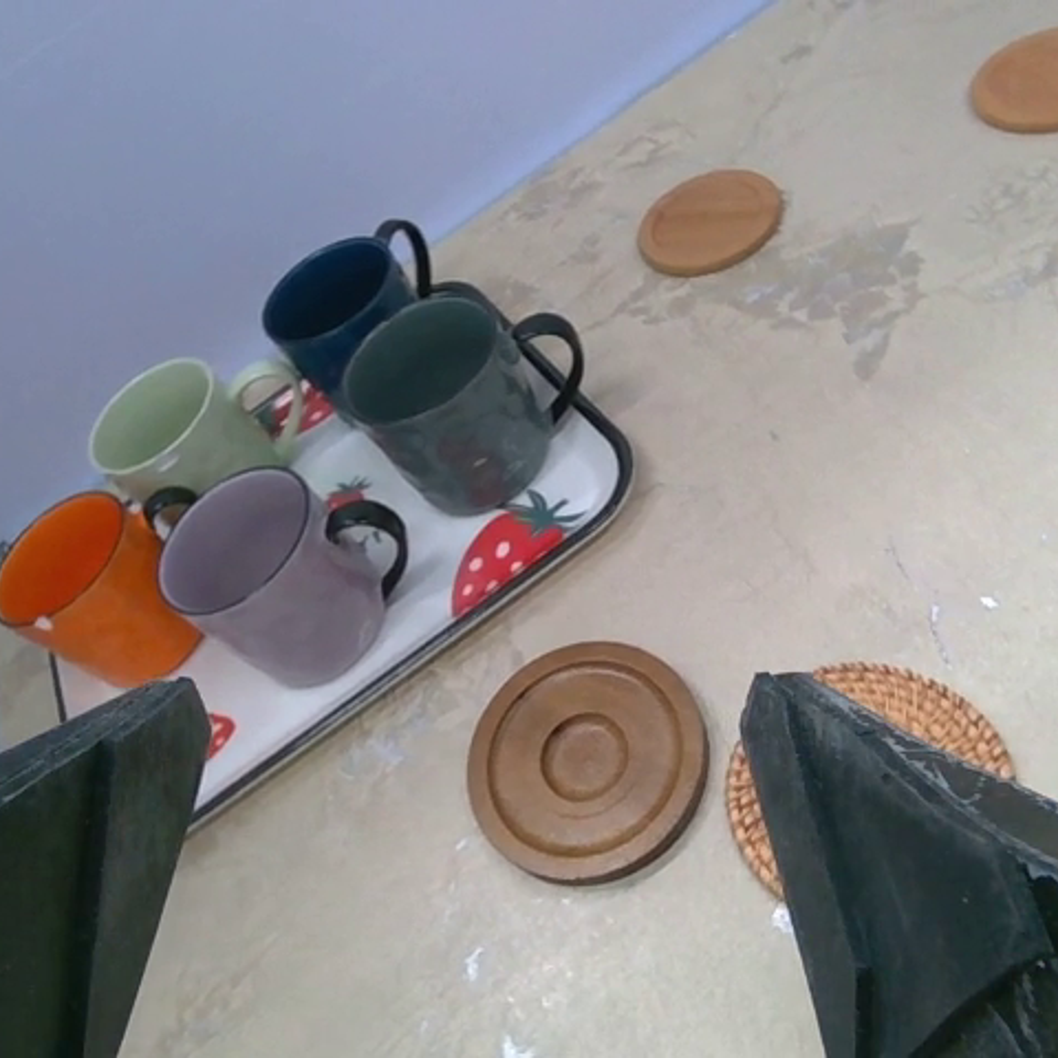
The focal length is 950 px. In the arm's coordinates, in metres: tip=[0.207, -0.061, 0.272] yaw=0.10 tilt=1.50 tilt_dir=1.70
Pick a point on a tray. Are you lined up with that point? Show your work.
Tray: at (276, 717)
Where the gripper would land, going straight down: (788, 1023)
Gap right in the picture ≈ -0.241 m
Gap up in the picture ≈ 0.163 m
Picture right, in the arm's axes = (cos(yaw), sin(yaw)) = (cos(0.10), sin(0.10)) = (0.995, 0.100)
Picture up, in the arm's axes = (-sin(yaw), cos(yaw)) = (-0.100, 0.995)
Move = gap right * picture right + gap up * picture up = -0.241 * (0.995, 0.100) + 0.163 * (-0.100, 0.995) = (-0.256, 0.138) m
Target = tip + move = (0.207, -0.061) + (-0.256, 0.138) = (-0.049, 0.077) m
Length of the move = sqrt((-0.256)^2 + 0.138^2) = 0.291 m
Lined up (within 0.02 m)? 0.291 >= 0.02, so no
